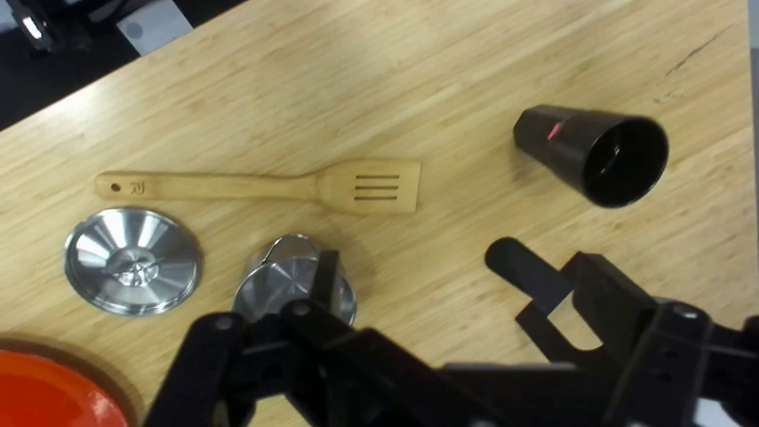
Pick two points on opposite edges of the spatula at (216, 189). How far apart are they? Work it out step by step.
Actual size ≈ 29.7 cm
Edges: (95, 191), (418, 186)
Apparent size = √((418 − 95)² + (191 − 186)²) = 323 px
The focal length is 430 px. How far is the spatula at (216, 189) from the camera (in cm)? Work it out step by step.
Distance = focal length × actual size / apparent size = 430 × 29.7 / 323 = 39.5 cm
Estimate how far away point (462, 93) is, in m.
0.425
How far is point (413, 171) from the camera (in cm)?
44.0
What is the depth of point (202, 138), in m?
0.388
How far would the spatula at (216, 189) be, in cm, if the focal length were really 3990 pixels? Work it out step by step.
Distance = focal length × actual size / apparent size = 3990 × 29.7 / 323 = 366.9 cm
